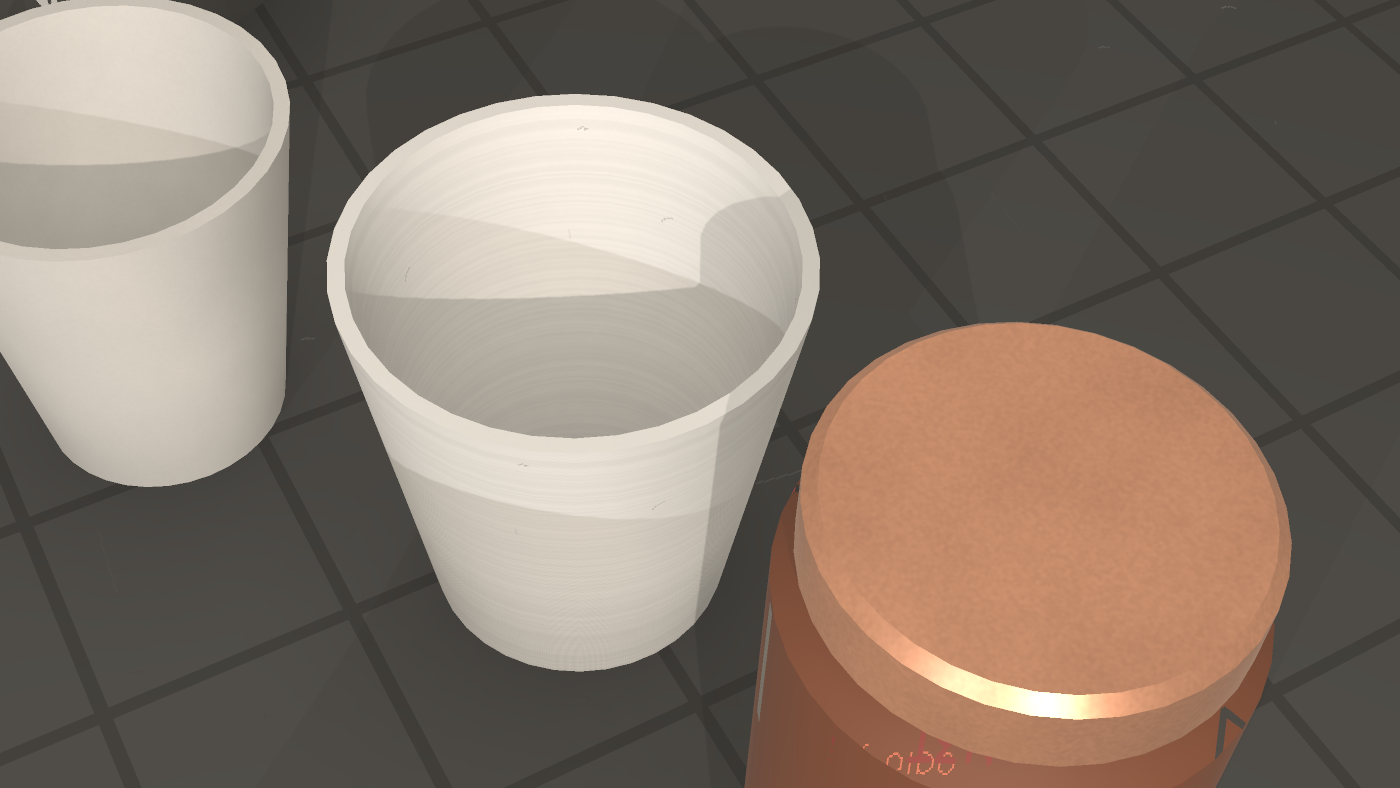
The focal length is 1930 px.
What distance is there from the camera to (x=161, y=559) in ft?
1.28

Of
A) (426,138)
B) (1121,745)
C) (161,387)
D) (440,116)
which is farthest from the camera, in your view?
(440,116)

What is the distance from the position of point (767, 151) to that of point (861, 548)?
25.4 centimetres

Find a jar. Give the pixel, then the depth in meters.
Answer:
(1019, 574), 0.230 meters

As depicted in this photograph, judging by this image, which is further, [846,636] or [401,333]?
[401,333]

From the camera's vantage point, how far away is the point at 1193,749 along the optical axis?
0.776 ft

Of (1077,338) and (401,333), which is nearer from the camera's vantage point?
(1077,338)

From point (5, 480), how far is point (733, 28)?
0.22m

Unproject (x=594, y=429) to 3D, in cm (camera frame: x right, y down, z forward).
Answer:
(-2.2, 0.8, 40.9)

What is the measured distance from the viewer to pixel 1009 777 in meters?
0.23

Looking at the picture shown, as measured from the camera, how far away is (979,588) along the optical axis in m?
0.23

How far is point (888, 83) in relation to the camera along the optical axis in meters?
0.49

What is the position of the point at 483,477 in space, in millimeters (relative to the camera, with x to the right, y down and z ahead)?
(-35, 14, 315)

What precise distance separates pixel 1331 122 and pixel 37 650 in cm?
33.2

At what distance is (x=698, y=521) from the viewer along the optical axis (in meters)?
0.34

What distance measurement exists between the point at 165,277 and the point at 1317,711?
0.768 ft

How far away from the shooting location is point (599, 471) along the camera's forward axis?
0.31 metres

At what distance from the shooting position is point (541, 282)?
381 mm
